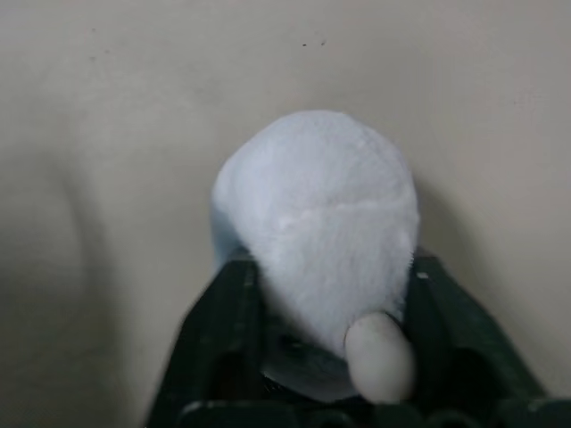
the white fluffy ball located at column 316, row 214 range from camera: 2.9 in
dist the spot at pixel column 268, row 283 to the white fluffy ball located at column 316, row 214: 0.7 in
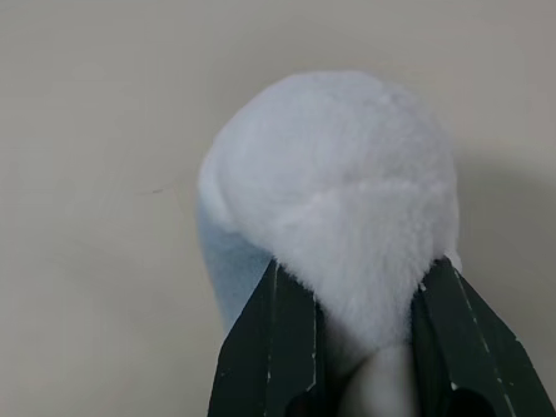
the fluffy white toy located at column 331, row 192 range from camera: 2.8 in
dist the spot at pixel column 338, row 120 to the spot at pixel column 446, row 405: 1.7 in
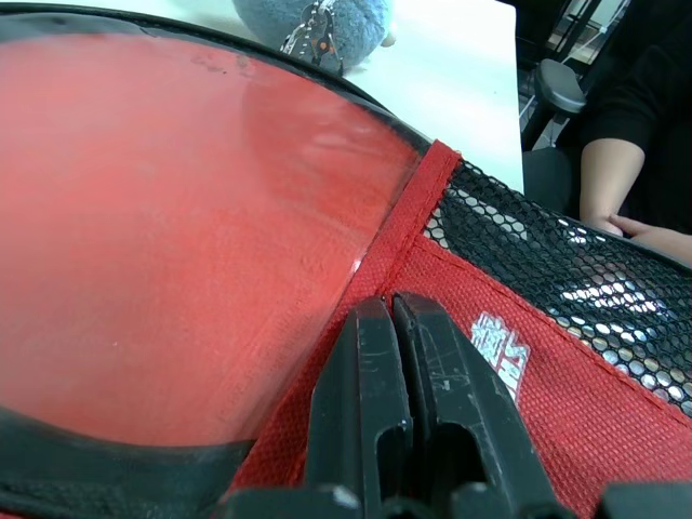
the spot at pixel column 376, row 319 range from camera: 3.2 in
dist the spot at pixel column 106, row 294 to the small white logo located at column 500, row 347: 3.7 in
